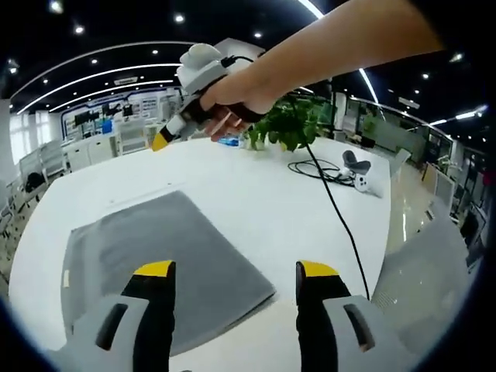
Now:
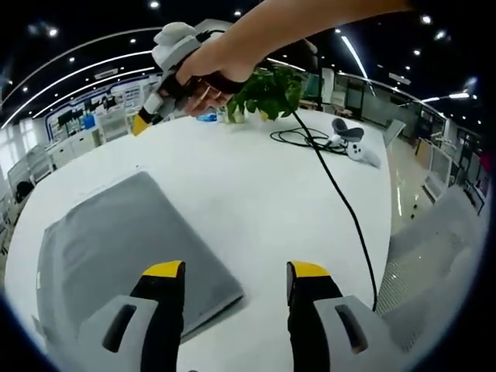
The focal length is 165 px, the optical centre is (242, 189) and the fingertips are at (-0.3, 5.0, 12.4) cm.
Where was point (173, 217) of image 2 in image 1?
[209, 231]
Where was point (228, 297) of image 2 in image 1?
[261, 295]
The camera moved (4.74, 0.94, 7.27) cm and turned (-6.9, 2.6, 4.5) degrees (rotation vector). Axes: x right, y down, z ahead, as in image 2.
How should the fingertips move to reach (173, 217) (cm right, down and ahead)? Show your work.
In image 1: (209, 231)
Lens distortion: too large to triangulate
Depth ≈ 25.2 cm
Right of the camera ≈ -11.4 cm
Down from the camera ≈ 4.6 cm
From the fingertips = (right, down, depth) - fingertips = (-11.4, 4.6, 25.2) - (-0.3, 5.0, 12.4) = (-11.1, -0.4, 12.8) cm
Would closing now pinch that exact spot? no
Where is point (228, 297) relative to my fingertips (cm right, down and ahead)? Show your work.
In image 1: (261, 295)
Lens distortion: too large to triangulate
Depth ≈ 15.2 cm
Right of the camera ≈ -1.5 cm
Down from the camera ≈ 11.8 cm
From the fingertips = (right, down, depth) - fingertips = (-1.5, 11.8, 15.2) - (-0.3, 5.0, 12.4) = (-1.2, 6.8, 2.8) cm
Would closing now pinch that exact spot? no
